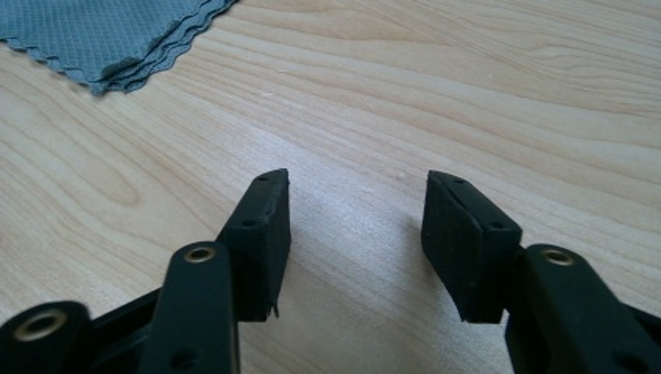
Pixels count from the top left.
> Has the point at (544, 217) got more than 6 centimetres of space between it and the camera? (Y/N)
Y
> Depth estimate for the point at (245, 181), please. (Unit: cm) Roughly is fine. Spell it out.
twelve centimetres
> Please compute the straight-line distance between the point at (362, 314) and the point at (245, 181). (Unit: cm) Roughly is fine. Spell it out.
six centimetres
